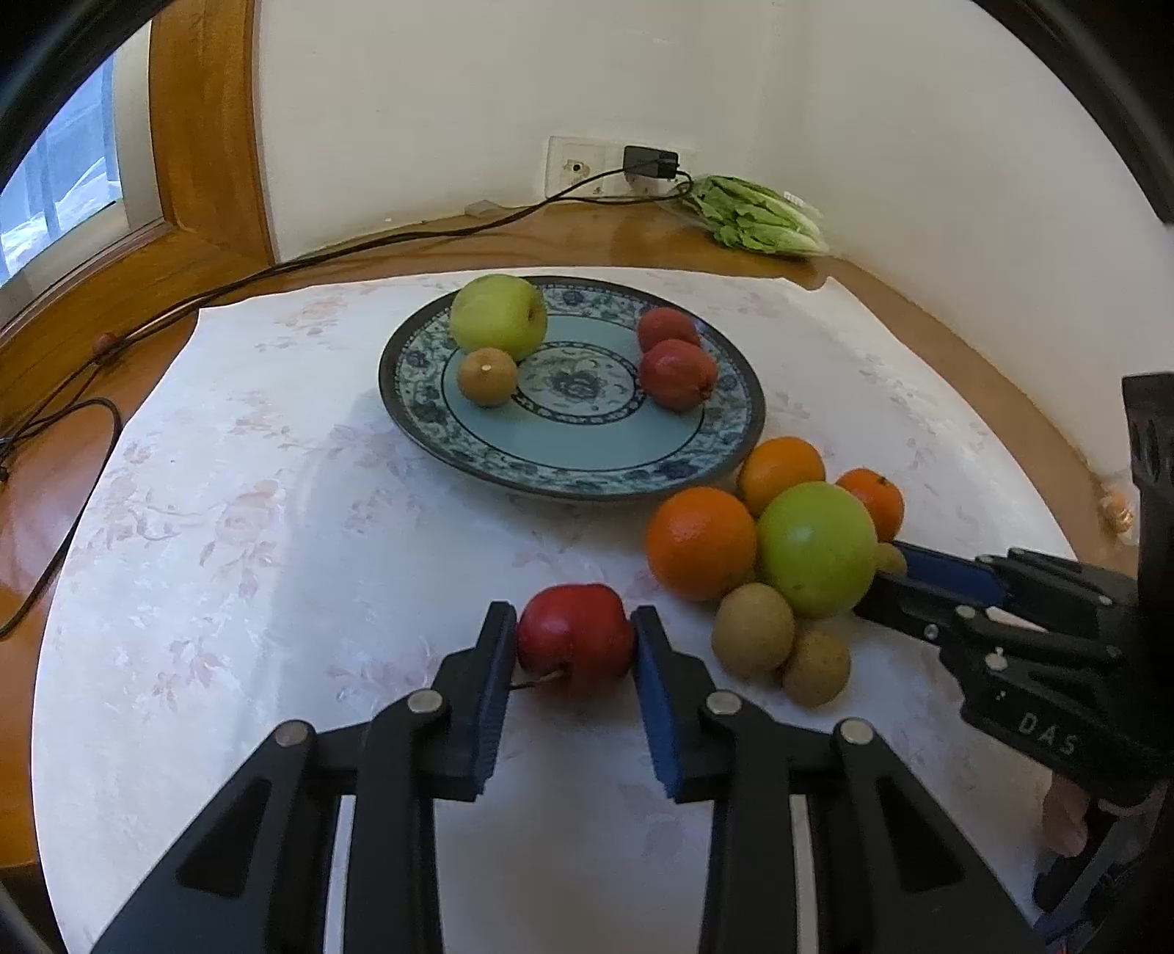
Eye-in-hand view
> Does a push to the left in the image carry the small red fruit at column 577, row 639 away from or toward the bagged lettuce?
away from
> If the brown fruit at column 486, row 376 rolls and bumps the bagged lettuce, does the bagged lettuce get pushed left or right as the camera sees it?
right
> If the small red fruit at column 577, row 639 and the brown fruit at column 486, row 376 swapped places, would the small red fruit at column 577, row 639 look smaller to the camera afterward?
yes
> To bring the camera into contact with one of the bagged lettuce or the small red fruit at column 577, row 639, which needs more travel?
the bagged lettuce
